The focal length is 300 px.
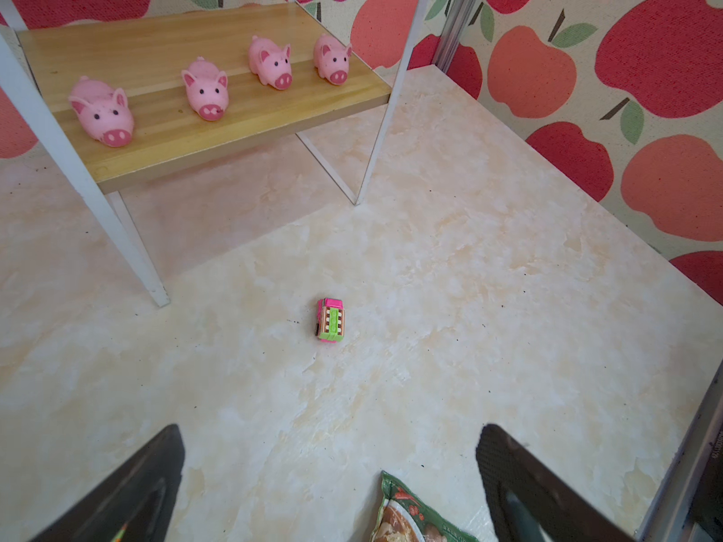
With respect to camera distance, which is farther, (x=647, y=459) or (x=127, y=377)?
(x=647, y=459)

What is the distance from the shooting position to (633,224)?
2.084 feet

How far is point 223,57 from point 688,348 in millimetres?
685

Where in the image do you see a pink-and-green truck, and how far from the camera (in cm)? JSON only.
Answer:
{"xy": [330, 321], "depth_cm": 31.9}

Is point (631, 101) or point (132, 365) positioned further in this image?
point (631, 101)

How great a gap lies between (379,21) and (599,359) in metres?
0.643

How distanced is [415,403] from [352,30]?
60.3cm

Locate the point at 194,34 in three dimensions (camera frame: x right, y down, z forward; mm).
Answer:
(-171, -226, 289)

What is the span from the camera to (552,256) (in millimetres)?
501

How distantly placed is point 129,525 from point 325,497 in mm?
244

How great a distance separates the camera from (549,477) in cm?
7.5

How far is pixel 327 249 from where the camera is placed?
1.320ft

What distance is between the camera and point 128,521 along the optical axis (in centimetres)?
6.6

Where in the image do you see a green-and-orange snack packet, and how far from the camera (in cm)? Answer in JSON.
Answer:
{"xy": [412, 516], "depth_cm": 27.0}

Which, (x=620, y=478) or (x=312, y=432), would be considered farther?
(x=620, y=478)

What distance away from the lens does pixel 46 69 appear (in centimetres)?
22.0

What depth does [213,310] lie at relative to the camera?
0.324 metres

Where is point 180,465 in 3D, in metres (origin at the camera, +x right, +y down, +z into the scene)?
(-0.056, 0.056, 0.089)

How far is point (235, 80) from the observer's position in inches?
10.56
